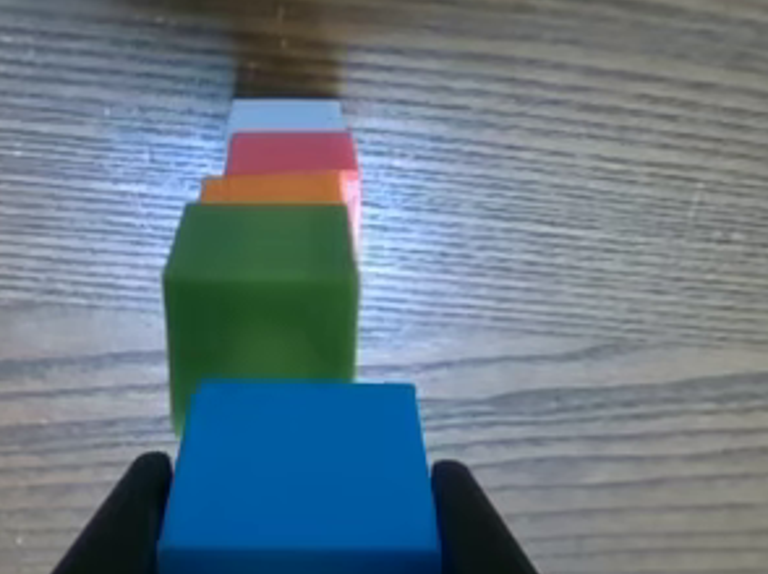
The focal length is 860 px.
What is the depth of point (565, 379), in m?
0.239
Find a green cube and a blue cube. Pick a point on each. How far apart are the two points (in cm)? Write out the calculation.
Green cube: pixel (262, 264), depth ≈ 11.4 cm
Blue cube: pixel (296, 554), depth ≈ 7.4 cm
Difference across the image ≈ 2.5 cm
Depth difference = 11.4 - 7.4 = 4.0 cm
Straight-line distance = √(difference across the image² + depth difference²) = √(2.5² + 4.0²) = 4.7 cm
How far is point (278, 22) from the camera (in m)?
0.201
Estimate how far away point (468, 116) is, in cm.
21.0
